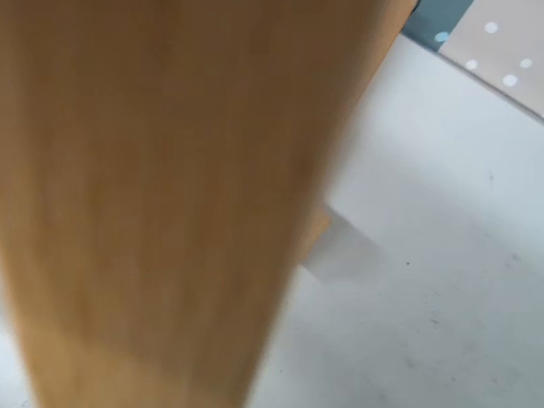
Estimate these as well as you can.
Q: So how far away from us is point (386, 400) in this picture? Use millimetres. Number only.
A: 256
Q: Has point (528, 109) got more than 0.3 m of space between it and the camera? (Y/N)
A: Y
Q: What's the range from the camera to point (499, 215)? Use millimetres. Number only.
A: 337
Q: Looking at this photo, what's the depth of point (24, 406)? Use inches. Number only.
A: 7.8
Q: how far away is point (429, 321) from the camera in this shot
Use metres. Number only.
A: 0.285
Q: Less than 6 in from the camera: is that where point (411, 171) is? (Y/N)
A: N
